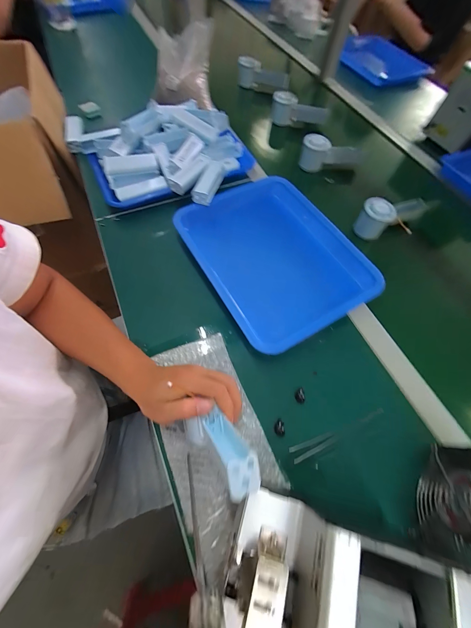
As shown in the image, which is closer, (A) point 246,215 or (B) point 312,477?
(B) point 312,477

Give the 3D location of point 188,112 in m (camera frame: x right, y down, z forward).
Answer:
(-0.108, -0.458, 0.558)

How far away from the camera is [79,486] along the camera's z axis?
310 mm

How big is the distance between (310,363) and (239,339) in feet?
0.38

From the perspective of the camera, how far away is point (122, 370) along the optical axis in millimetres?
319

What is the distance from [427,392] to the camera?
354 mm

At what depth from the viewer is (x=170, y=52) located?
66.8 cm

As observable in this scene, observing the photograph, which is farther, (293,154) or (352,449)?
(293,154)

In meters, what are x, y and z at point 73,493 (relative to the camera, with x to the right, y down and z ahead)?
(-0.199, 0.220, 0.301)

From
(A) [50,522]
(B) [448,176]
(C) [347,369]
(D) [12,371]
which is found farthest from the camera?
(B) [448,176]

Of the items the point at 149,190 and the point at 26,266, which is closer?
the point at 26,266

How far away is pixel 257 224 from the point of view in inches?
21.72

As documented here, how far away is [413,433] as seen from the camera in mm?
327

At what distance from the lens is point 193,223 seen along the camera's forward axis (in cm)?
55.8

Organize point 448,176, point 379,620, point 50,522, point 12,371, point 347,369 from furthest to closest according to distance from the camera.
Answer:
point 448,176
point 347,369
point 50,522
point 12,371
point 379,620

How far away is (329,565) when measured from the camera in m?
0.17

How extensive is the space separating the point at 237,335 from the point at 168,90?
65.3cm

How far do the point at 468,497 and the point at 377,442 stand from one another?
0.09 m

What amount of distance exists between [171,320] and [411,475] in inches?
17.74

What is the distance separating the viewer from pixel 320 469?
0.31m

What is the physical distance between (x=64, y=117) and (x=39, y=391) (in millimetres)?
724

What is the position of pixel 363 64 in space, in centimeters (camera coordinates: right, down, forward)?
(54.6, -106.1, 104.1)

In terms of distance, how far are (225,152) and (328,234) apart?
0.31 m
